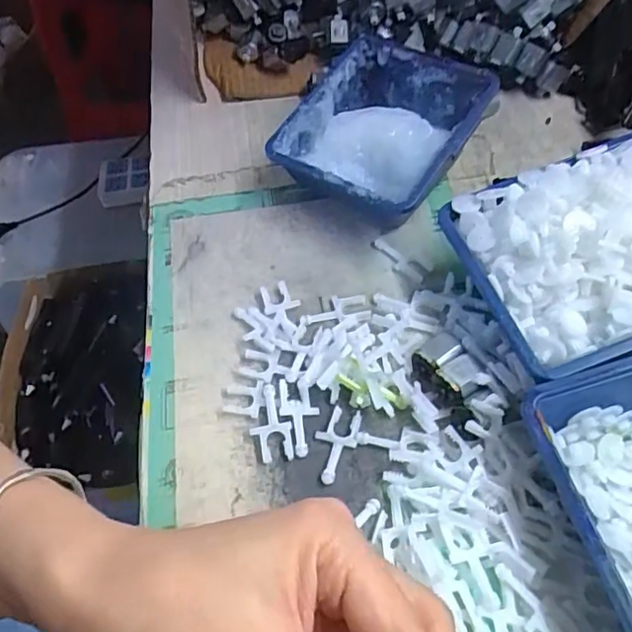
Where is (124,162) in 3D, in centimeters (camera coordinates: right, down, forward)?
(-32.3, -26.0, 101.1)

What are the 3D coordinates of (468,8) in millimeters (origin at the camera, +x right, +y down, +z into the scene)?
(125, -251, 488)

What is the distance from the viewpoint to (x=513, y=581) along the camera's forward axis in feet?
0.84

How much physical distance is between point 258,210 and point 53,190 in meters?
0.74

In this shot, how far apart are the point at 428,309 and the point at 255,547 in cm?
21.4

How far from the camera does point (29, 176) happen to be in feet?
3.42

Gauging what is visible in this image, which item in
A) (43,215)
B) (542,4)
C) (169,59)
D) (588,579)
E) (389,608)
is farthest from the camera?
(43,215)

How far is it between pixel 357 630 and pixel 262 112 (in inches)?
16.71

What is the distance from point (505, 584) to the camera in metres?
0.26

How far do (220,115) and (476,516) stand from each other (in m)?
0.38

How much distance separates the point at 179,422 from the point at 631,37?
0.42 meters

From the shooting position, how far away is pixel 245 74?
0.51 metres

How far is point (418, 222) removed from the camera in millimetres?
406

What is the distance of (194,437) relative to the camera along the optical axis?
31.8 cm

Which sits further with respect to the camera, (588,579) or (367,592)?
(588,579)

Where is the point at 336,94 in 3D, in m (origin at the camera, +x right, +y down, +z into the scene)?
(0.014, -0.154, 0.415)

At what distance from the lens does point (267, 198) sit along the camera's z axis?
0.42 meters

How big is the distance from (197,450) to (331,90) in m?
0.25

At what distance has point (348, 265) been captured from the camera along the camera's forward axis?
38.1cm

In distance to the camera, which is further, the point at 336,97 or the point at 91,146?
the point at 91,146

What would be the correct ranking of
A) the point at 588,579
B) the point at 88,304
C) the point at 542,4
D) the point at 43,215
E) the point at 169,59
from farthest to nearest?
the point at 43,215
the point at 88,304
the point at 169,59
the point at 542,4
the point at 588,579

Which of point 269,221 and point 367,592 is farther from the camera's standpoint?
point 269,221

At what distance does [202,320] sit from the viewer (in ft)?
1.18
